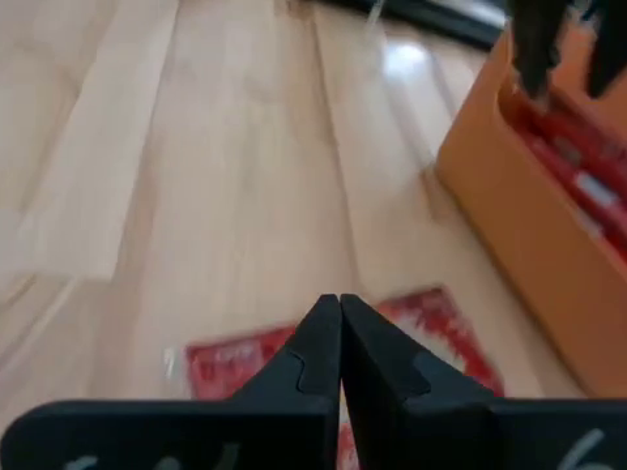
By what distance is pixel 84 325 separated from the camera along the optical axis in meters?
0.183

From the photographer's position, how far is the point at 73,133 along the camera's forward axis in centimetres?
24.6

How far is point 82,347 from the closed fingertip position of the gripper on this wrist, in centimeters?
12.9

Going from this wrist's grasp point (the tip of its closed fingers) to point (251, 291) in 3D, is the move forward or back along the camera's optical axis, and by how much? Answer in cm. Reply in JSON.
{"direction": "forward", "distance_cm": 11.5}

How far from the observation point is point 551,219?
26.4cm

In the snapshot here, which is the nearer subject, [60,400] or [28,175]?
[60,400]

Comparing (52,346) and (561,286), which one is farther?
(561,286)

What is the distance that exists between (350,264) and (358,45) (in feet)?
0.958

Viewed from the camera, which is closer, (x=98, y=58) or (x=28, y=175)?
(x=28, y=175)

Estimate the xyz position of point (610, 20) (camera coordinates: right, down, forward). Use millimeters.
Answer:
(141, -102, 202)

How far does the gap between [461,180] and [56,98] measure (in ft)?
0.933

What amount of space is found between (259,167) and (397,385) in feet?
0.780

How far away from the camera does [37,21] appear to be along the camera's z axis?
29.5cm

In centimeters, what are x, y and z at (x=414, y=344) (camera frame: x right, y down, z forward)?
(1.8, 2.0, 7.7)

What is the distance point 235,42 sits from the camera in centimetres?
37.1

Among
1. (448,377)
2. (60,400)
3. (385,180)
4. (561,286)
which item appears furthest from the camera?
(385,180)

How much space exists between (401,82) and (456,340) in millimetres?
290

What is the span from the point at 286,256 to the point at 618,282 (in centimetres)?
18.5

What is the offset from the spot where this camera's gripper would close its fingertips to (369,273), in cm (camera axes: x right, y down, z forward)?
(2.6, 0.5, 15.4)

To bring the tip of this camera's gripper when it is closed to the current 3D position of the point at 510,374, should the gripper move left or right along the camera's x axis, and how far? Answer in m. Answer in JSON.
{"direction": "right", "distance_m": 0.110}

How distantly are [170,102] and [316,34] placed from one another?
20.7 centimetres

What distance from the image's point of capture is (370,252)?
0.274 meters

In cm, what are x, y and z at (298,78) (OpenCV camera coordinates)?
(-1.3, -13.6, 37.0)

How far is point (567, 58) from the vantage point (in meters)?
0.349

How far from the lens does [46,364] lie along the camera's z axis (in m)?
0.168

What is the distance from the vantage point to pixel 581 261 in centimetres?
25.1

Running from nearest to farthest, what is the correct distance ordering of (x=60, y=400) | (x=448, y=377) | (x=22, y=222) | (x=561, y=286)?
(x=448, y=377), (x=60, y=400), (x=22, y=222), (x=561, y=286)
